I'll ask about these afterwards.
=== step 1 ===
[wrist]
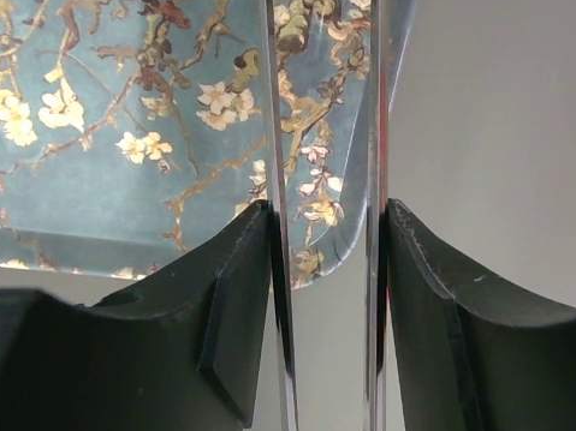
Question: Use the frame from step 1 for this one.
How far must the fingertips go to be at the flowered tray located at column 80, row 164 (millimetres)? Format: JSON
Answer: {"result_mm": 142}

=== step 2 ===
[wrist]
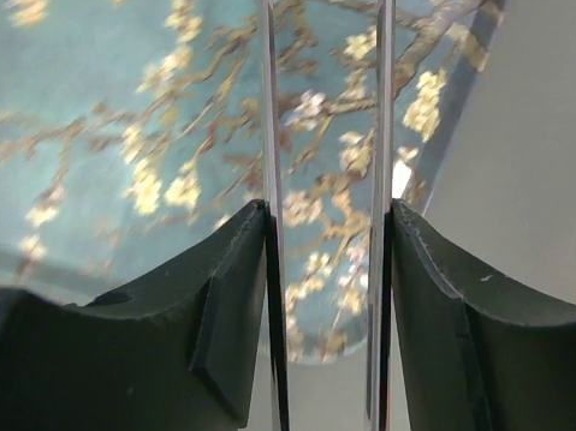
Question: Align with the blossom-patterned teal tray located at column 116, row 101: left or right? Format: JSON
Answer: {"result": "left"}

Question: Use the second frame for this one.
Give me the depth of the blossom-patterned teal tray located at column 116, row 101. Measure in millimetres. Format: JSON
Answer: {"result_mm": 280}

